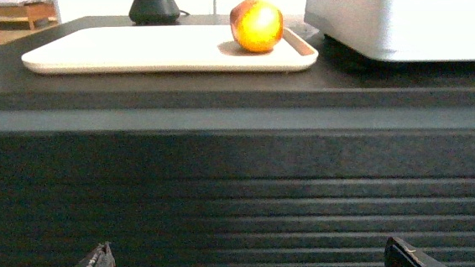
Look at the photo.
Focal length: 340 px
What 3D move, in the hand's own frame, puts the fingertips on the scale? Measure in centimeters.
Right 14.1 centimetres; up 4.3 centimetres; forward 22.8 centimetres.
